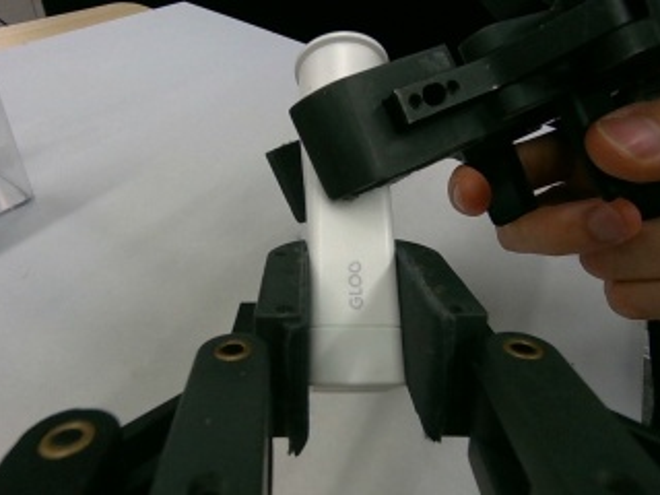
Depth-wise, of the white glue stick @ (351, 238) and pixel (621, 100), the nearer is the white glue stick @ (351, 238).
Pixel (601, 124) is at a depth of 118 millimetres.
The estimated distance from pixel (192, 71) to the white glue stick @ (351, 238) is 357 millimetres.
